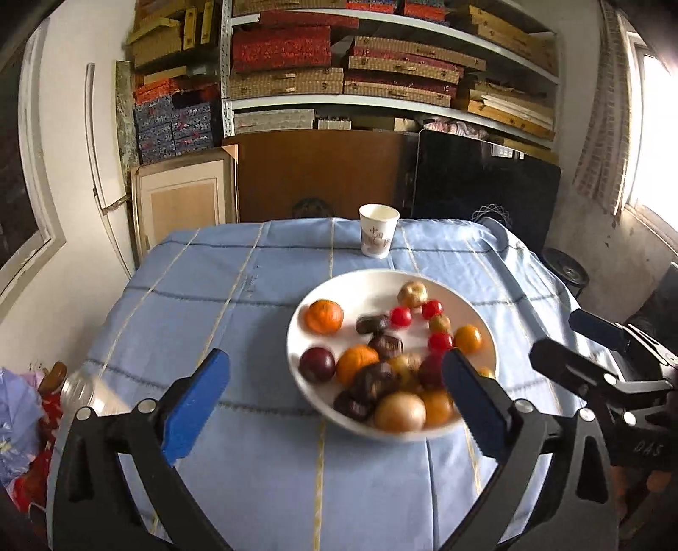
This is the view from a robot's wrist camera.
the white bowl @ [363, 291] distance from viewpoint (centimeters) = 38.0
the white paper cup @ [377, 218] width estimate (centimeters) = 6.0
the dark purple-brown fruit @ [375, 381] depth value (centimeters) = 21.6
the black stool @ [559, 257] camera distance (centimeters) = 111.4
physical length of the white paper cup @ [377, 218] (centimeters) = 10.4
